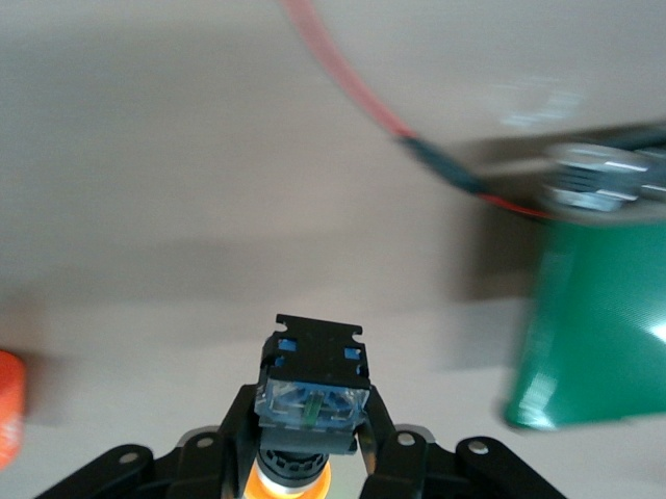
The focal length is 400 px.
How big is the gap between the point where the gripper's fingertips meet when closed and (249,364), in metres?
0.146

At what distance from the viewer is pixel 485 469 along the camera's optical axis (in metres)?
0.100

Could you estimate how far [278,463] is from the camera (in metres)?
0.142

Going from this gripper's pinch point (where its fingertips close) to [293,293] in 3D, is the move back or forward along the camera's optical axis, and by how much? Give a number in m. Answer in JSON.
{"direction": "forward", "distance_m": 0.102}

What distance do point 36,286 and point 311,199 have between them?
7.07 inches

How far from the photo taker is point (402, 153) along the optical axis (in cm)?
22.0

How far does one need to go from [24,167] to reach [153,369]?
15.8cm

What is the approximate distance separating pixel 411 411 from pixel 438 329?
0.096 metres

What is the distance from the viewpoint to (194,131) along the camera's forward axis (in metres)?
0.205

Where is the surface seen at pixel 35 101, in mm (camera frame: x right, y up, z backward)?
(-144, 73, -191)

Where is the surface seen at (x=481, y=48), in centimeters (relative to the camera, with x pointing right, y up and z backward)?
(7.1, 10.0, -19.5)

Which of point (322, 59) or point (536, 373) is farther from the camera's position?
point (536, 373)

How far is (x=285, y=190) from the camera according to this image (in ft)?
0.744

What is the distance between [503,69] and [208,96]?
147 mm

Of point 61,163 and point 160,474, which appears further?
point 61,163

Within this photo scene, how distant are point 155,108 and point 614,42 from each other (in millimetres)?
230

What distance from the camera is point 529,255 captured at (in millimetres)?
264

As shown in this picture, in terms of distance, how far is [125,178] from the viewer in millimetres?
215

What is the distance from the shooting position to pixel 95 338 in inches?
10.76

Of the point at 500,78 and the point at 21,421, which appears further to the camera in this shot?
the point at 21,421

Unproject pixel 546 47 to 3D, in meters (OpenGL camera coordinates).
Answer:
(0.104, 0.102, -0.197)

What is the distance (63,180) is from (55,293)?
0.081 metres

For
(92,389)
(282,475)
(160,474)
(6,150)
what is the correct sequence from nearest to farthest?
(160,474)
(282,475)
(6,150)
(92,389)

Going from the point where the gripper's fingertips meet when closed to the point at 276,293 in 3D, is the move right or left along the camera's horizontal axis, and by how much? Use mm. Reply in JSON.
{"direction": "left", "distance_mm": 29}

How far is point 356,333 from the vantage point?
5.64 inches

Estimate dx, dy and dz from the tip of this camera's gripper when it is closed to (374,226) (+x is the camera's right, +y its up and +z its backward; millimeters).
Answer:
(33, 79, -79)

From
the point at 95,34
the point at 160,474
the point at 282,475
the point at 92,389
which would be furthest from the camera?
the point at 92,389
